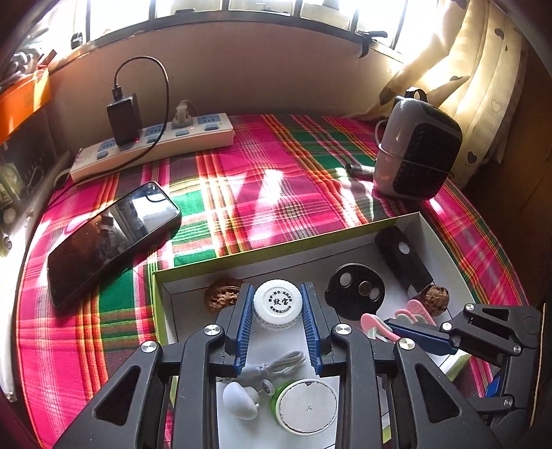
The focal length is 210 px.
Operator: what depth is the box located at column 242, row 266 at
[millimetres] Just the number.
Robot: 142
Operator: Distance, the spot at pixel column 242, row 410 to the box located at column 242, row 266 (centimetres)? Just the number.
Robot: 9
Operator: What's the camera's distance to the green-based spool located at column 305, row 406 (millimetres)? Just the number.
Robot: 82
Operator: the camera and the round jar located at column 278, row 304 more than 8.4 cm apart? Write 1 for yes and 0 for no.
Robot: 1
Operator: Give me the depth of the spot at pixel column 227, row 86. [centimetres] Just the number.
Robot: 33
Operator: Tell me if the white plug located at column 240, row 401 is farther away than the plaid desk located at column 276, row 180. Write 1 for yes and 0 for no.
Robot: 0
